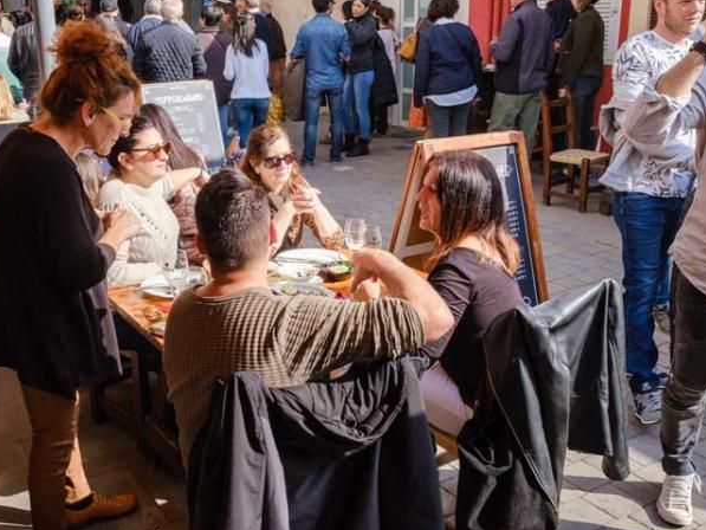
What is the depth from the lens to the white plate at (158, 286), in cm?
315.7
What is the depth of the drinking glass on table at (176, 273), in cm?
312.9
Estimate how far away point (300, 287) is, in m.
2.937
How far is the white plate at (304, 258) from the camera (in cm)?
340.0
